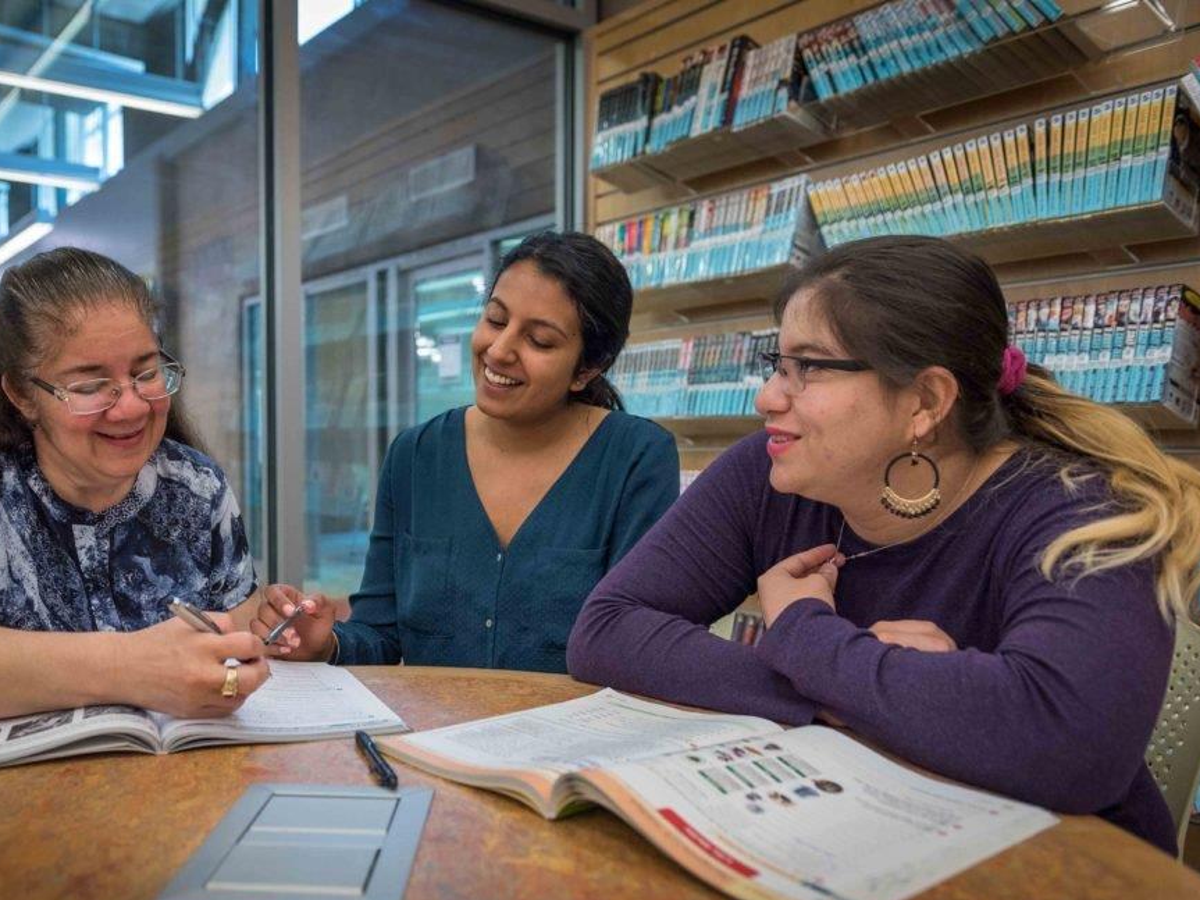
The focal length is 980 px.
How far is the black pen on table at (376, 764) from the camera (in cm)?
91.0
